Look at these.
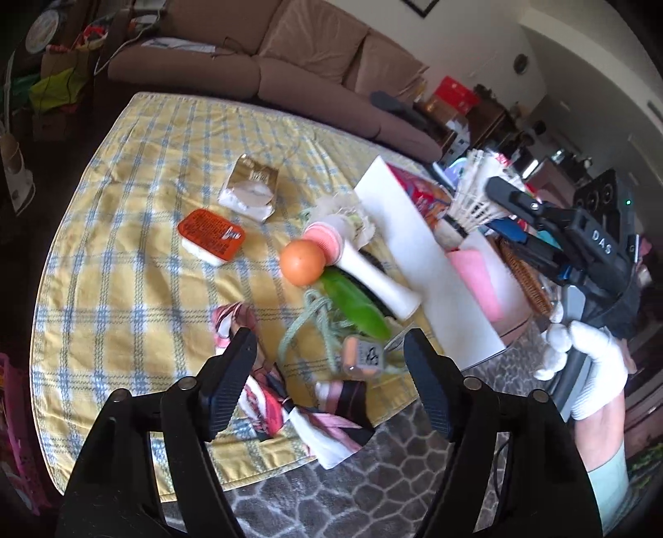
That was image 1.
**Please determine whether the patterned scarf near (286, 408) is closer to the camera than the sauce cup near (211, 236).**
Yes.

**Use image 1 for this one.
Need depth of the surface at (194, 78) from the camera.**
About 60.8cm.

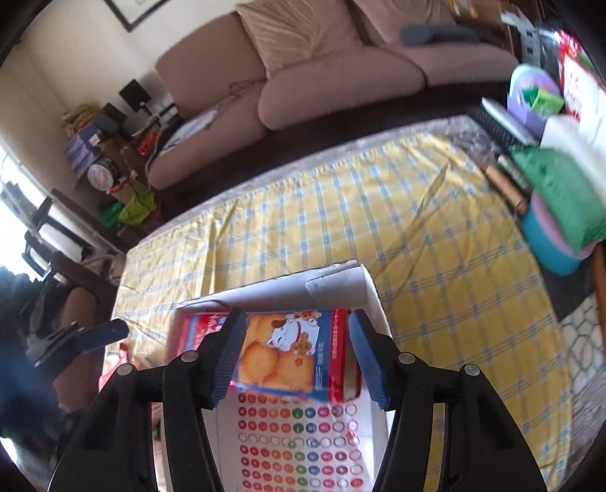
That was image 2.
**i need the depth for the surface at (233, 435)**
It's about 18.7cm away.

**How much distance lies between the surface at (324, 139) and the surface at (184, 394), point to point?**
About 88.0cm, straight-line.

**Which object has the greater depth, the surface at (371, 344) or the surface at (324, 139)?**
My answer is the surface at (324, 139).

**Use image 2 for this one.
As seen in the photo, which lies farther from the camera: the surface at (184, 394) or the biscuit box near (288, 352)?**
The biscuit box near (288, 352) sits farther back.

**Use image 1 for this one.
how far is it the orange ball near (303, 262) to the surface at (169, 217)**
Approximately 12.7cm.

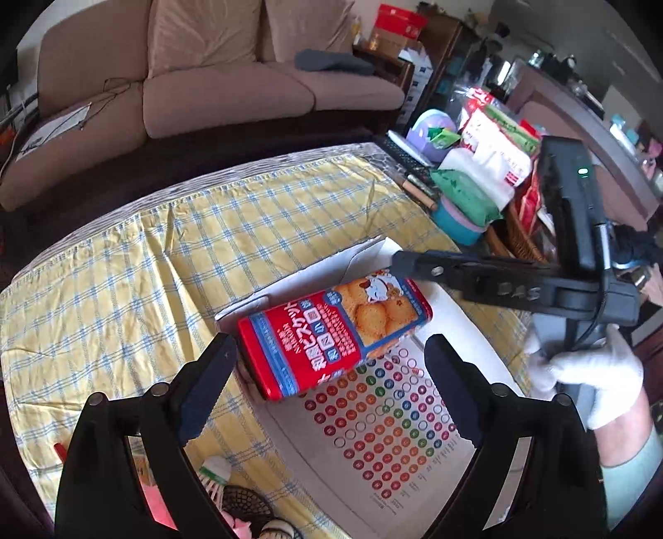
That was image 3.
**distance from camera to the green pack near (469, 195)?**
I'd say 37.6cm.

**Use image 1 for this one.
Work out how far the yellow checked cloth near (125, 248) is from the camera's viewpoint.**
The depth is 15.1cm.

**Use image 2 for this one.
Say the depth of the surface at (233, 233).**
Approximately 35.7cm.

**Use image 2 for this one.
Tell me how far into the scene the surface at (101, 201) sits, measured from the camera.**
About 129.2cm.

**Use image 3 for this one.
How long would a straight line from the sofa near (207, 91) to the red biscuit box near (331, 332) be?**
Around 86.9cm.

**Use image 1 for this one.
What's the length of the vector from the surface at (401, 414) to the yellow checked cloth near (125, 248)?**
Roughly 26.7cm.

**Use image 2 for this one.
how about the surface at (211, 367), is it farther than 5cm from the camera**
Yes.

